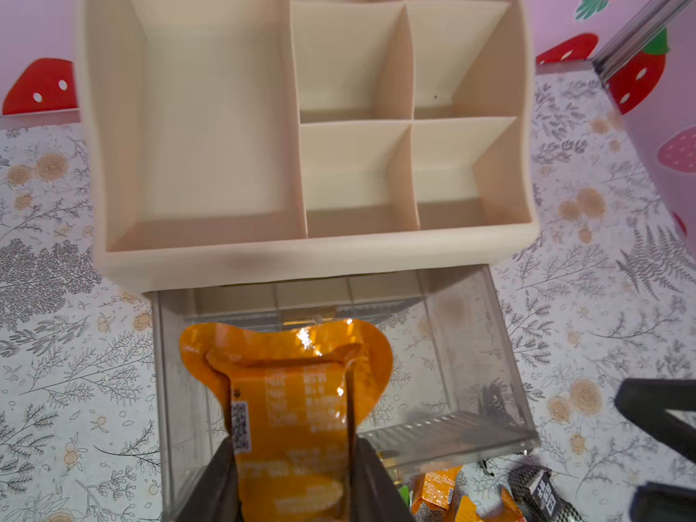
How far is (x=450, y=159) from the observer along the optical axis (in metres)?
0.185

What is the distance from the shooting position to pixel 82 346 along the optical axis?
1.010ft

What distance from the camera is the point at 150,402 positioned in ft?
1.013

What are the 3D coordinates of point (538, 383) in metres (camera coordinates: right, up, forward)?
(0.226, -0.141, 0.413)

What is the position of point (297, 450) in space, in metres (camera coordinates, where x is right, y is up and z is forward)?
(-0.013, -0.045, 0.076)

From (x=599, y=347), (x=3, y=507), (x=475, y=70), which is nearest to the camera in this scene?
(x=475, y=70)

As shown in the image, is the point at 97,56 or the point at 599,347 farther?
the point at 599,347

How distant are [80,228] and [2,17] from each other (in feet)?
0.718

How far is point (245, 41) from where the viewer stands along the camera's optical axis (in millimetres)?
185

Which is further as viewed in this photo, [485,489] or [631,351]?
[631,351]

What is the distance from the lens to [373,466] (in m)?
0.075

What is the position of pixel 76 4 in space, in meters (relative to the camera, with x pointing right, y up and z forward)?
(-0.111, 0.099, 0.115)

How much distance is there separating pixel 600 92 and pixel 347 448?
2.364 feet

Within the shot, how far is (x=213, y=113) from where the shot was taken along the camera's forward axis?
17.0 cm

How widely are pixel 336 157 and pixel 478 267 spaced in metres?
0.102

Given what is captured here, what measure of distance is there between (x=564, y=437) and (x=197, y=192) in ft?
1.542

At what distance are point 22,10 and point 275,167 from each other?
390mm

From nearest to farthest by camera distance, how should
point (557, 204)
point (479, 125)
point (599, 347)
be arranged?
1. point (479, 125)
2. point (599, 347)
3. point (557, 204)

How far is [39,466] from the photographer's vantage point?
0.268 metres

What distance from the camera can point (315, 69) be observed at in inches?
6.87

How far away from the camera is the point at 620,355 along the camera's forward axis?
450mm

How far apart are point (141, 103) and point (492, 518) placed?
478 mm

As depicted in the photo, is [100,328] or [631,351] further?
[631,351]
